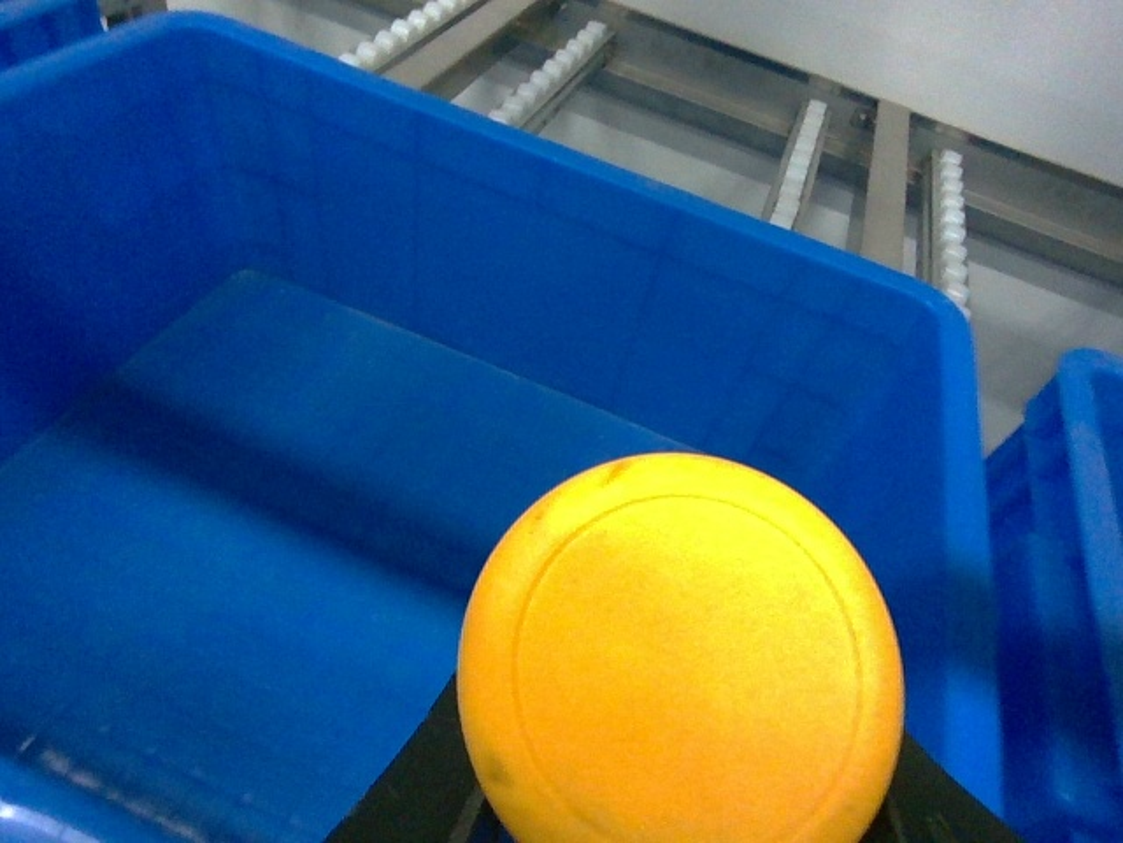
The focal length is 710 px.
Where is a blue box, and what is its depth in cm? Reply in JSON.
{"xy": [529, 176], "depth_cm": 34.3}
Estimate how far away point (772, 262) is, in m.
0.331
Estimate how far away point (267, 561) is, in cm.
35.2
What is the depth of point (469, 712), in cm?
6.3
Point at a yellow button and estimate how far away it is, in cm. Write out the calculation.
Position in the image: (683, 652)
Edges: (460, 648), (899, 648)
Size in pixels = 899 - 460 = 439 px
True size ~ 4.1 cm
Depth = focal length * true size / size in pixels = 710 * 4.1 / 439 = 6.6 cm
